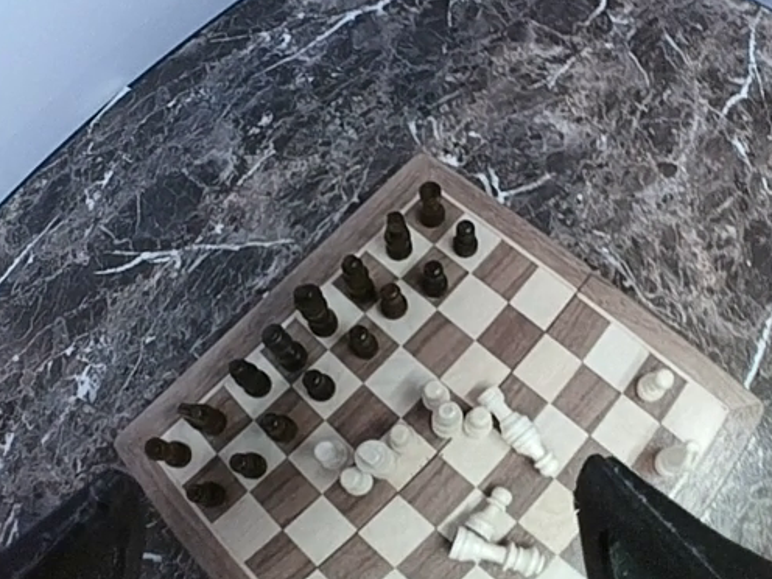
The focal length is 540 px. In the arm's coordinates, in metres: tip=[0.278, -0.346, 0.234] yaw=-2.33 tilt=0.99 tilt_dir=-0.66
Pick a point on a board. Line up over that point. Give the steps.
Board: pixel (529, 324)
Going straight down, the gripper lands at: (419, 513)
Offset right in the picture ≈ 0.071 m
Offset up in the picture ≈ 0.101 m
Picture right, in the arm's axes = (cos(yaw), sin(yaw)) = (cos(-2.33), sin(-2.33)) = (-0.688, -0.725)
Picture up, in the arm's axes = (-sin(yaw), cos(yaw)) = (0.725, -0.688)
Move = offset right × picture right + offset up × picture up = 0.071 × (-0.688, -0.725) + 0.101 × (0.725, -0.688) = (0.024, -0.121) m
Goal = tip + move = (0.278, -0.346) + (0.024, -0.121) = (0.302, -0.467) m
Distance to move = √(0.024² + (-0.121)²) = 0.123 m
Lined up to begin with (within 0.02 m)? 0.123 ≥ 0.02, so no
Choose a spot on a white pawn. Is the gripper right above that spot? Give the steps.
White pawn: pixel (654, 383)
Going straight down, the gripper lands at: (419, 513)
Offset right in the picture ≈ 0.131 m
Offset up in the picture ≈ 0.051 m
Picture right, in the arm's axes = (cos(yaw), sin(yaw)) = (cos(-2.33), sin(-2.33)) = (-0.688, -0.725)
Picture up, in the arm's axes = (-sin(yaw), cos(yaw)) = (0.725, -0.688)
Move = offset right × picture right + offset up × picture up = 0.131 × (-0.688, -0.725) + 0.051 × (0.725, -0.688) = (-0.053, -0.130) m
Goal = tip + move = (0.278, -0.346) + (-0.053, -0.130) = (0.225, -0.476) m
Distance to move = √((-0.053)² + (-0.130)²) = 0.140 m
Lined up (within 0.02 m)? 0.140 ≥ 0.02, so no
